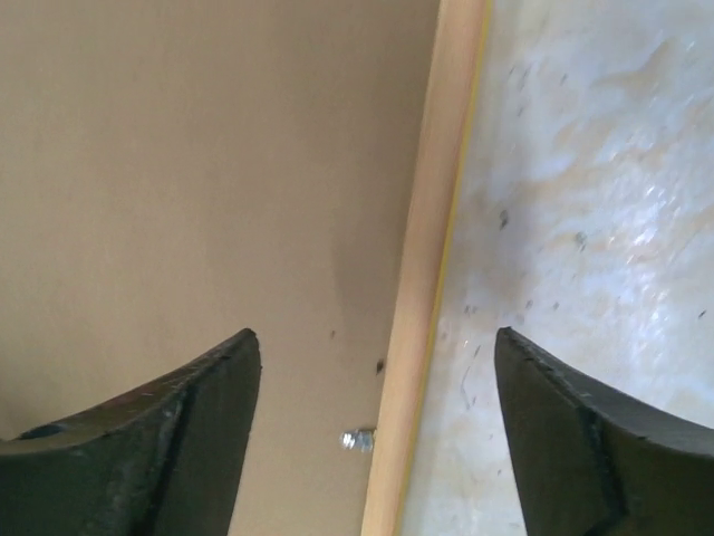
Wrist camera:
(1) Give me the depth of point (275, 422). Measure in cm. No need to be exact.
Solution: 24 centimeters.
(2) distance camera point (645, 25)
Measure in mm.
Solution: 156 millimeters.
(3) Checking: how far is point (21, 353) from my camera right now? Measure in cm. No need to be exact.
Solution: 28 centimeters.
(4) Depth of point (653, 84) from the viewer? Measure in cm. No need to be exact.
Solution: 16 centimeters.
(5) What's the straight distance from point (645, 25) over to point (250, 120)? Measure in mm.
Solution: 152 millimeters.
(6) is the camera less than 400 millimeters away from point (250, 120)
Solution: Yep.
